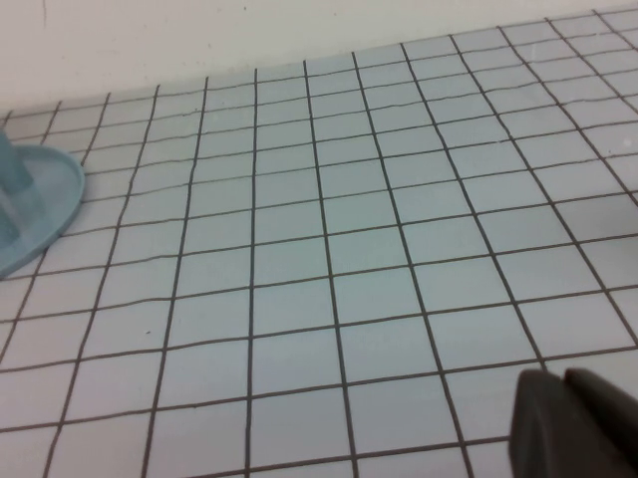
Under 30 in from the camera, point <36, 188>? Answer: yes
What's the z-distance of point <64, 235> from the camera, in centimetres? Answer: That's 38.3 cm.
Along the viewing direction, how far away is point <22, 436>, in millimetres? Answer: The camera is 277 mm from point <22, 436>.
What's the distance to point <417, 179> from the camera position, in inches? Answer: 15.0 in, roughly.
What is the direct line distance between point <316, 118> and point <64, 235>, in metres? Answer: I'd say 0.195 m.
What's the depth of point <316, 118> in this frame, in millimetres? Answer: The camera is 450 mm from point <316, 118>.
